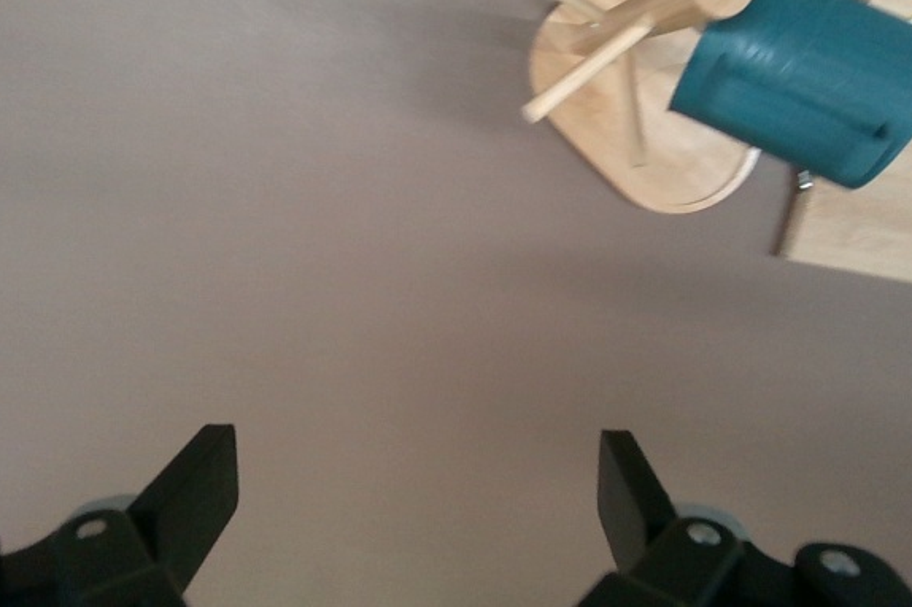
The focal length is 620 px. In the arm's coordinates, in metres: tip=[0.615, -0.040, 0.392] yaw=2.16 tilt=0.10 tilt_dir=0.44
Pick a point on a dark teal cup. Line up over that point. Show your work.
Dark teal cup: at (819, 78)
Where the gripper would land: (452, 220)
Offset right in the picture ~ 0.166 m
Offset up in the picture ~ 0.104 m
Picture right, in the arm's axes = (cos(yaw), sin(yaw)) = (cos(2.16), sin(2.16)) = (-0.556, 0.831)
Picture up, in the arm's axes = (-sin(yaw), cos(yaw)) = (-0.831, -0.556)
Move = offset right * picture right + offset up * picture up = 0.166 * (-0.556, 0.831) + 0.104 * (-0.831, -0.556) = (-0.179, 0.080) m
Goal = tip + move = (0.615, -0.040) + (-0.179, 0.080) = (0.436, 0.040) m
Length of the move = sqrt((-0.179)**2 + 0.080**2) = 0.196 m
Lined up to begin with (within 0.02 m)? 0.196 >= 0.02, so no
